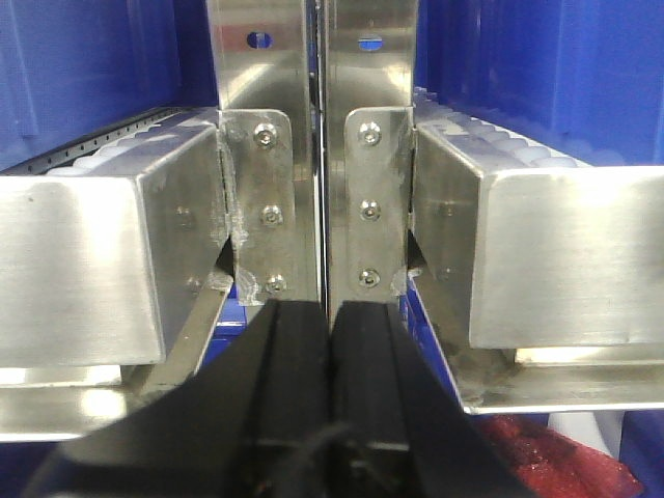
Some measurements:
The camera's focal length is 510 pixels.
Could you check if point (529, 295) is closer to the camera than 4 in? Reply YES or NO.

NO

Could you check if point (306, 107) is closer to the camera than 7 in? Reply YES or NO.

NO

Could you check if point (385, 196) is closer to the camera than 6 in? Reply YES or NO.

NO

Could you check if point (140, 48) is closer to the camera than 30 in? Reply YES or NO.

YES

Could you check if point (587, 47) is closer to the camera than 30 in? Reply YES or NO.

YES

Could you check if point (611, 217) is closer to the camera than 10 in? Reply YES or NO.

YES

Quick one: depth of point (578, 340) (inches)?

7.5 in

